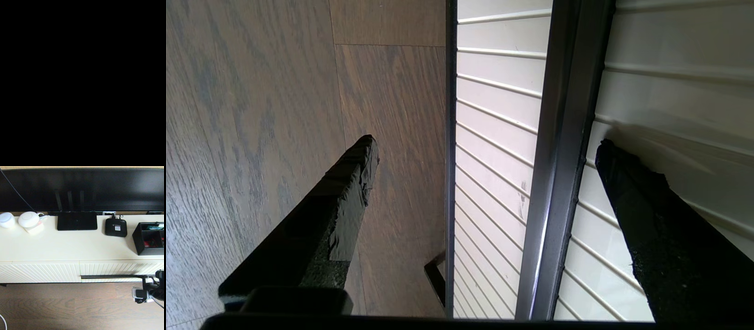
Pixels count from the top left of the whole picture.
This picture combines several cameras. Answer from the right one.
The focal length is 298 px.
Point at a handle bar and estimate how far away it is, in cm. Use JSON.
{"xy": [561, 161], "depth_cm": 14.3}
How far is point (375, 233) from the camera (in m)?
0.419
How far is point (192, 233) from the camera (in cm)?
32.2
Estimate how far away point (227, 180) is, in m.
0.318
